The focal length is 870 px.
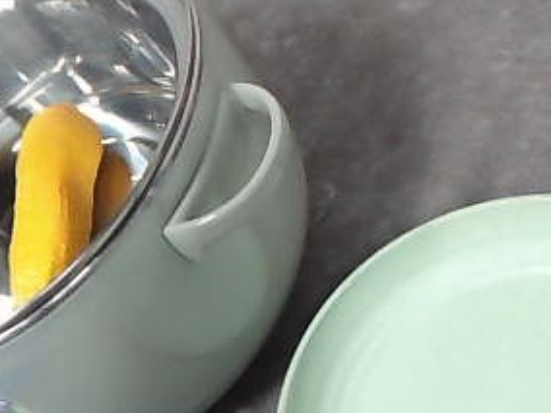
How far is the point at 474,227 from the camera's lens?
1.303ft

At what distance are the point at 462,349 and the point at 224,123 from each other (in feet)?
0.47

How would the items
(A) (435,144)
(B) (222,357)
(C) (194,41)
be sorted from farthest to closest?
(A) (435,144) → (B) (222,357) → (C) (194,41)

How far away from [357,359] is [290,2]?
0.860ft

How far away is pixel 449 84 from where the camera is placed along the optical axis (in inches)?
18.77

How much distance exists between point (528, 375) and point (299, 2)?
0.29m

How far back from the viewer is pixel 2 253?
0.48 metres

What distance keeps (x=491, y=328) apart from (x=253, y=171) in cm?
12.5

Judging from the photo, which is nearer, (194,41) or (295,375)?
(194,41)

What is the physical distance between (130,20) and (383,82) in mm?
144

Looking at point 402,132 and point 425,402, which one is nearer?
point 425,402

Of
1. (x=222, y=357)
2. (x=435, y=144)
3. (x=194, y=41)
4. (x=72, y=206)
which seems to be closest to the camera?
(x=194, y=41)

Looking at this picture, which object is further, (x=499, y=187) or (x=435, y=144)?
(x=435, y=144)

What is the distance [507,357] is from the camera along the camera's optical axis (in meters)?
0.38

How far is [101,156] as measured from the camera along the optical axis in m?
0.45

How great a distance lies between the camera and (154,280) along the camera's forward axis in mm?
341

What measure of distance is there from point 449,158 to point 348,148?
0.06 m

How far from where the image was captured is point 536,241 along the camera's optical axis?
0.39 meters

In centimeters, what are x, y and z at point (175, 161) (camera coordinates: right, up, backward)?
(-3.8, 1.7, -33.6)

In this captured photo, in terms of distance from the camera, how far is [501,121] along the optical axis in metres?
0.45

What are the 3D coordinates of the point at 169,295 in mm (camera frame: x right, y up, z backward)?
(-43, -36, -349)

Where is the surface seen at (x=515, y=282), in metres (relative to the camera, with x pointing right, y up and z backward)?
(0.104, -0.034, -0.392)

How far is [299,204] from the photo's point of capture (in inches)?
16.14
